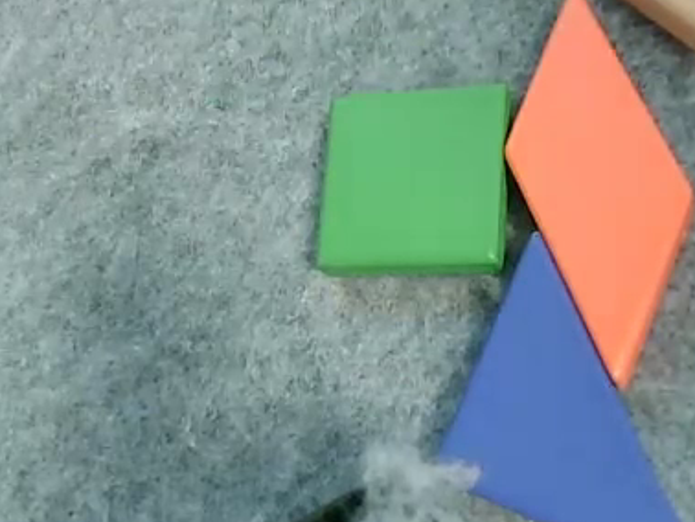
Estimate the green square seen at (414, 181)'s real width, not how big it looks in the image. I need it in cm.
3.7 centimetres
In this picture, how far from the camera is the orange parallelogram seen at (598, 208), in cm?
14.3 centimetres
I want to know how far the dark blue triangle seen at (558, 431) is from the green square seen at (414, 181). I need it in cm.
5.5 centimetres
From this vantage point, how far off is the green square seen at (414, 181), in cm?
15.6 centimetres
